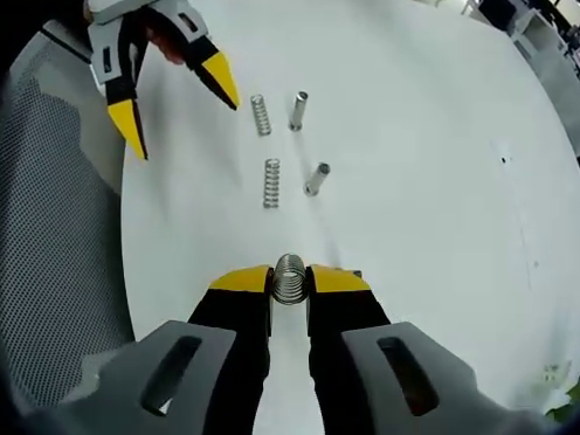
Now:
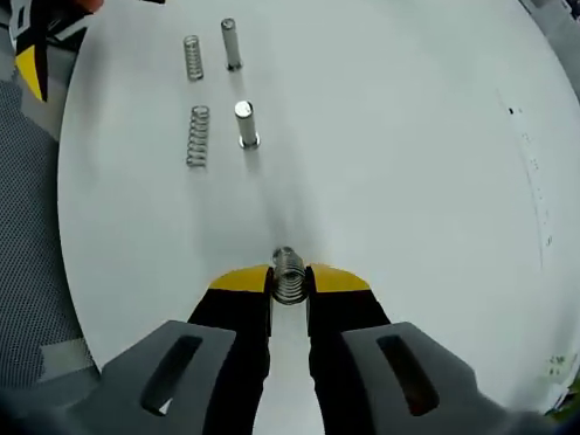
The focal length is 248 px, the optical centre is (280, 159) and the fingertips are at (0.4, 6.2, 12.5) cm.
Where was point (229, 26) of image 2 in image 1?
[302, 98]
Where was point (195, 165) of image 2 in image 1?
[270, 206]
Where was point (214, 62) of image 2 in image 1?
[277, 119]
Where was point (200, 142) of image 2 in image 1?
[274, 188]
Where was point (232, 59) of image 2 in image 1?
[295, 120]
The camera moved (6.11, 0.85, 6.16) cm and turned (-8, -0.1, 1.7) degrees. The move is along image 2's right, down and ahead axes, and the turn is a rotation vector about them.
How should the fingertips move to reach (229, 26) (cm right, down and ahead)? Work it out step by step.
Match in image 1: (302, 98)
Lens distortion: too large to triangulate
Depth ≈ 17.3 cm
Right of the camera ≈ -4.0 cm
Down from the camera ≈ -10.6 cm
From the fingertips = (right, down, depth) − fingertips = (-4.0, -10.6, 17.3) − (0.4, 6.2, 12.5) = (-4.4, -16.8, 4.8) cm
Would the fingertips close on that exact spot? no
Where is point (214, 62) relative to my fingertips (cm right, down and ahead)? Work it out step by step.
Match in image 1: (277, 119)
Lens distortion: too large to triangulate
Depth ≈ 22.8 cm
Right of the camera ≈ -6.6 cm
Down from the camera ≈ -9.7 cm
From the fingertips = (right, down, depth) − fingertips = (-6.6, -9.7, 22.8) − (0.4, 6.2, 12.5) = (-7.0, -15.9, 10.3) cm
Would the fingertips close on that exact spot? no
